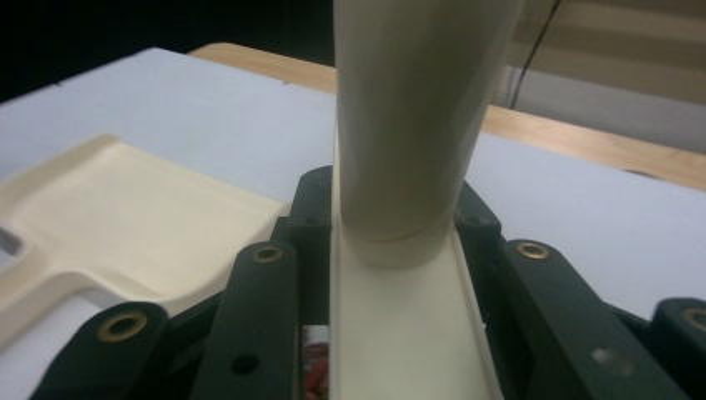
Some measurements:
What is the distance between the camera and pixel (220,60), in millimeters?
475 mm

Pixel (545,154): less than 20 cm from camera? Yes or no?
No

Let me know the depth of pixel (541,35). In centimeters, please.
118.9 cm

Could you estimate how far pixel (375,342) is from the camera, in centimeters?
6.7 cm

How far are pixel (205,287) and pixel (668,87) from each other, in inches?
58.8 in

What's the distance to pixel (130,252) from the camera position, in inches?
8.4 in

